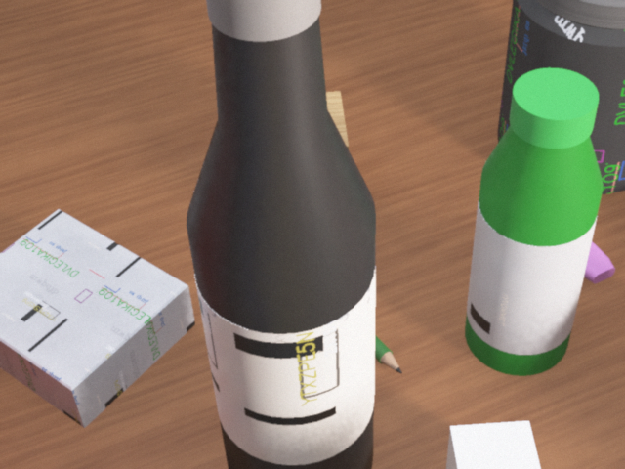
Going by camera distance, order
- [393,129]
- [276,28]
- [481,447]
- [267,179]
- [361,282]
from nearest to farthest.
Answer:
[276,28] < [267,179] < [361,282] < [481,447] < [393,129]

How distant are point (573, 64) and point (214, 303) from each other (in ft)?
0.747

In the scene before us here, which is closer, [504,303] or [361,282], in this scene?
[361,282]

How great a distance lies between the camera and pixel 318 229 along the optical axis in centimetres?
30.5

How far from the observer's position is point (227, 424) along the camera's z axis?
1.257ft

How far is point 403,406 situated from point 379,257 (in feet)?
0.287

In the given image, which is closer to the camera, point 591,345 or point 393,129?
point 591,345

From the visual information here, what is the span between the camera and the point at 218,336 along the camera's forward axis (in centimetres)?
34.2

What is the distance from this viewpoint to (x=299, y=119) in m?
0.286

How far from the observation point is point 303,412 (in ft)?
1.169

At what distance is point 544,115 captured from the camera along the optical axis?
0.363m

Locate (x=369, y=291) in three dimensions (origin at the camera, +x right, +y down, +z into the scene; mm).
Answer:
(19, 19, 339)

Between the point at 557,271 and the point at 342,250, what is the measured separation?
12.8 centimetres

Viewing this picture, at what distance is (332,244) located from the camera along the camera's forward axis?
30.9 centimetres

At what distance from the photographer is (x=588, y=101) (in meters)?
0.368

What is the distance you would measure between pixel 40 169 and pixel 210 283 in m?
0.266

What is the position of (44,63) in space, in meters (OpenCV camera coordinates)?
(-0.161, -0.103, 0.627)

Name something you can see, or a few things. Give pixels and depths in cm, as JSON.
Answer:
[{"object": "box", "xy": [84, 316], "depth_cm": 44.8}]
